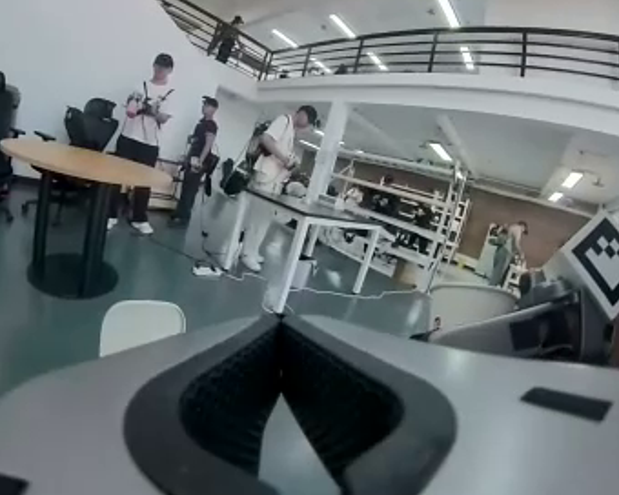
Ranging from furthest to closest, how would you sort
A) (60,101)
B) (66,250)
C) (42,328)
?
(60,101) → (66,250) → (42,328)

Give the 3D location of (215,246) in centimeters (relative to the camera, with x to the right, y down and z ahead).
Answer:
(-93.7, 1.1, 268.3)

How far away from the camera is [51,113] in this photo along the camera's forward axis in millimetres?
1843

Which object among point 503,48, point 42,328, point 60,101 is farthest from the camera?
point 503,48

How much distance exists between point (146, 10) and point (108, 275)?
3.06 m

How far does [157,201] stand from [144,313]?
308.5cm

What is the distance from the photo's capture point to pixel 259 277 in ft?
7.84

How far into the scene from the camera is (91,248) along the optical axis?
3.863 feet

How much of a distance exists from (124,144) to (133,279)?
1278 mm

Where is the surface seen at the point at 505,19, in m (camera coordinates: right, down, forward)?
(2.818, -2.888, 2.551)

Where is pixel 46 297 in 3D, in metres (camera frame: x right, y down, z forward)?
(-1.321, 0.333, 1.069)

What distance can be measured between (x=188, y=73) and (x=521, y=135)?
459.5cm

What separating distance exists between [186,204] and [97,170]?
1971 mm

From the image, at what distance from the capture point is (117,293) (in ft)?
4.61

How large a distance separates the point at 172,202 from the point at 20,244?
211.4 cm

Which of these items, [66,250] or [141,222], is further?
[141,222]

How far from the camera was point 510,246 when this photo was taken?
4726 mm

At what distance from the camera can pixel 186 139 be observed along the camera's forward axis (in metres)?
3.19

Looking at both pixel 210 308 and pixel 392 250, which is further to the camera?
pixel 392 250

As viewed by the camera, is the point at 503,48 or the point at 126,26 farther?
the point at 503,48

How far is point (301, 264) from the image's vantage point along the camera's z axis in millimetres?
2397

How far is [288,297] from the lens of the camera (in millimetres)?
2221

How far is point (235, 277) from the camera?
88.10 inches
